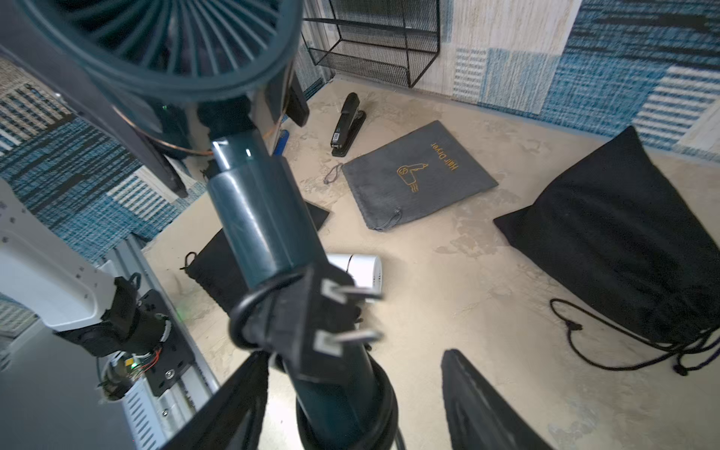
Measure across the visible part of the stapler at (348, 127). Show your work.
Physical span ≈ 15.4 cm
Opposite edges: (338, 157), (359, 98)
Span in pixels = √((359 - 338)² + (157 - 98)²) = 63 px
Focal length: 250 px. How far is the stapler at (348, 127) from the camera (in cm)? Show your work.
Distance from the camera = focal length · physical span / span in pixels = 250 · 15.4 / 63 = 61.1 cm
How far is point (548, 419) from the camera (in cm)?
29.5
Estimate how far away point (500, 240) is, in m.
0.42
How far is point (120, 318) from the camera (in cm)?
37.0
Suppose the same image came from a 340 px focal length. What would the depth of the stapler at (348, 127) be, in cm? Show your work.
Distance from the camera = focal length · physical span / span in pixels = 340 · 15.4 / 63 = 83.1 cm
